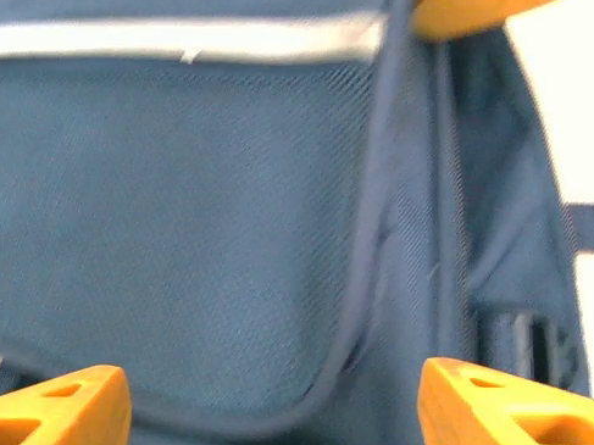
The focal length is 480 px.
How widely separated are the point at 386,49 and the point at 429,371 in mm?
85

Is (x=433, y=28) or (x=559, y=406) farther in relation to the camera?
(x=433, y=28)

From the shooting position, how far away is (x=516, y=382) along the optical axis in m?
0.082

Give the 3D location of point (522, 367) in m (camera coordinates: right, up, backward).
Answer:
(0.086, -0.056, -0.189)

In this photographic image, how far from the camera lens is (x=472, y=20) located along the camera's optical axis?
0.396ft

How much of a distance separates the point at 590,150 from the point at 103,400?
0.752 ft

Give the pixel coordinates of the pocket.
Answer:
[362,285]

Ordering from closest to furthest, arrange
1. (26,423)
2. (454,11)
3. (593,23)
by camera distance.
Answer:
(26,423), (454,11), (593,23)

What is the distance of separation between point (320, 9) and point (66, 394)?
11.9 centimetres

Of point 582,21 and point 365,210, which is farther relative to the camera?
point 582,21

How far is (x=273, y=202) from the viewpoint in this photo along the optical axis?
5.48 inches

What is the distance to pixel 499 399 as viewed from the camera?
0.247 ft

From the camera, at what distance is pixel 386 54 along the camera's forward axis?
13.0cm

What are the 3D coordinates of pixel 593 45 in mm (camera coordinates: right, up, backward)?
(144, 86, -238)

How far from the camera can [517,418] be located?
0.241ft

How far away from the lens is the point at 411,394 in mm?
138

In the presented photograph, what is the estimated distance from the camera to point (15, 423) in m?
0.070

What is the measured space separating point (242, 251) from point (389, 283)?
43 mm
